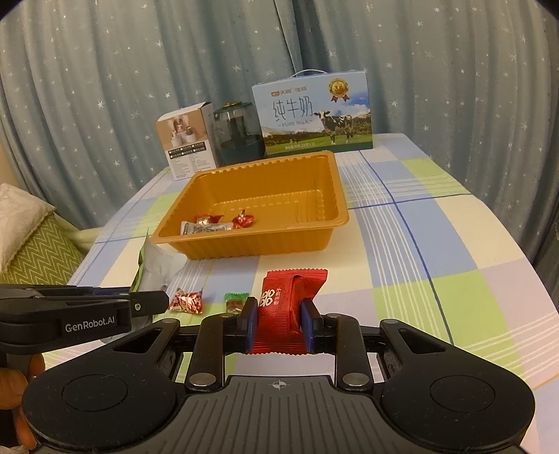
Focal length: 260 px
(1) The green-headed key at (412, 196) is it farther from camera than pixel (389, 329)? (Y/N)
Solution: Not found.
(2) Who is nearer to the camera, pixel (236, 50) or the red snack packet at (285, 307)?
Solution: The red snack packet at (285, 307).
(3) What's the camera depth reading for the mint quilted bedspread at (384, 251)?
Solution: Mint quilted bedspread not found.
